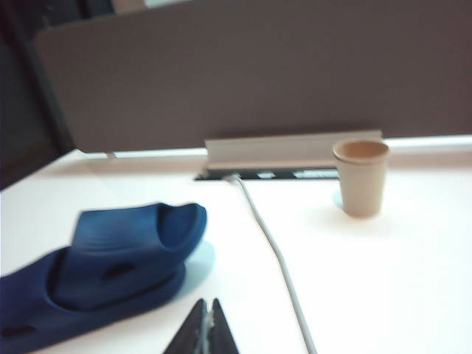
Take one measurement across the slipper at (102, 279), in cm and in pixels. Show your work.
True span ≈ 12.4 cm
Edge pixels: (80, 217), (116, 319)
Apparent span = √((116 - 80)² + (319 - 217)²) = 108 px
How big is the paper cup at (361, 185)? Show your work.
True span ≈ 11.3 cm
Edge pixels: (361, 139), (361, 216)
Apparent span = 216 - 139 = 77 px
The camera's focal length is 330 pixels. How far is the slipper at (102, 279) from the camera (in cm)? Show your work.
Depth = focal length × true span / apparent span = 330 × 12.4 / 108 = 37.9 cm
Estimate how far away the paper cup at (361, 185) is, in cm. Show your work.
Depth = focal length × true span / apparent span = 330 × 11.3 / 77 = 48.4 cm
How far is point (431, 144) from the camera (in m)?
0.67
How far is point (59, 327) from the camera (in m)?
0.37
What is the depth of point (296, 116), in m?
0.70
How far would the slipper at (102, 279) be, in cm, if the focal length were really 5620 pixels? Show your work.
Depth = focal length × true span / apparent span = 5620 × 12.4 / 108 = 645.3 cm
